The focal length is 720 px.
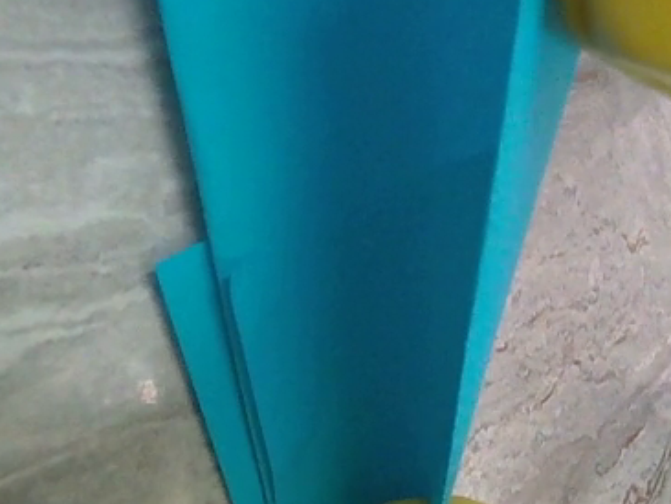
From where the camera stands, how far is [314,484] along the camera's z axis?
8.2 centimetres

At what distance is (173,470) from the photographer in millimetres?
72

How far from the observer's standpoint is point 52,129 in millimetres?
62

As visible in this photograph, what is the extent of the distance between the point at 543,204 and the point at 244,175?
71 mm

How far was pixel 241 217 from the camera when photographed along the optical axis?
0.234ft

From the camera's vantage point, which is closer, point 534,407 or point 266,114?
point 266,114

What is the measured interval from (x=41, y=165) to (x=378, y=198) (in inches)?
1.15

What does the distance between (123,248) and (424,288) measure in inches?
1.11

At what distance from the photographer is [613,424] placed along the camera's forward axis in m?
0.155

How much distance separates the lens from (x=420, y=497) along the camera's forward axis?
3.34 inches

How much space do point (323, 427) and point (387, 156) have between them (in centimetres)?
3.2

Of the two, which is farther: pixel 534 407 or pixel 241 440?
pixel 534 407

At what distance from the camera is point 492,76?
5.8 centimetres

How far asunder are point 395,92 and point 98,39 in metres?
0.026

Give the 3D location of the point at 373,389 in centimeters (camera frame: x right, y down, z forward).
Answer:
(0.4, 1.5, 7.9)

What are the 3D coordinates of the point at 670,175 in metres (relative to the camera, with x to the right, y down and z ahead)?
(0.083, -0.019, 0.172)

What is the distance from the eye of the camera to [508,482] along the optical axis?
0.402 feet

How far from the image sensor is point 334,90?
67 millimetres

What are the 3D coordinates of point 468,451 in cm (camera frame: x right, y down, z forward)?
(2.1, 3.2, 11.2)

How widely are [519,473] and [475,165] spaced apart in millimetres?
82

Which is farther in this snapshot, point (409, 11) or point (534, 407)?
point (534, 407)
